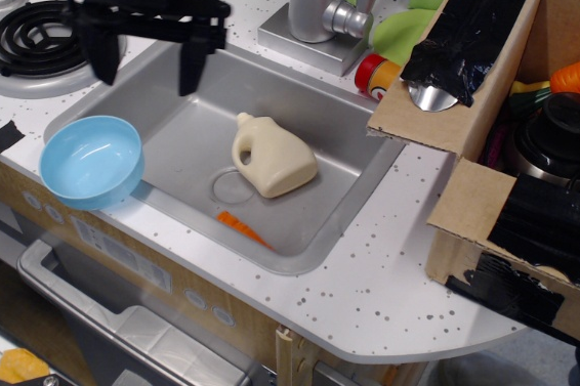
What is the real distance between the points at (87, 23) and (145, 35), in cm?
3.5
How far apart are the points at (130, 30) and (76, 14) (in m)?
0.034
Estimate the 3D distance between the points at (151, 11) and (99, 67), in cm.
6.0
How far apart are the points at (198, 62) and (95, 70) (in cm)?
7.0
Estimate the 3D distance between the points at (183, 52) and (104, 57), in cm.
5.3
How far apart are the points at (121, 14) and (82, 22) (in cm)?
2.5
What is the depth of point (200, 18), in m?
0.387
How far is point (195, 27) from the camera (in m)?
0.385
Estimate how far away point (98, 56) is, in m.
0.396
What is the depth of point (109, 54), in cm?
40.7
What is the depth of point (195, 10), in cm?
37.4
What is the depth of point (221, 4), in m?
0.382
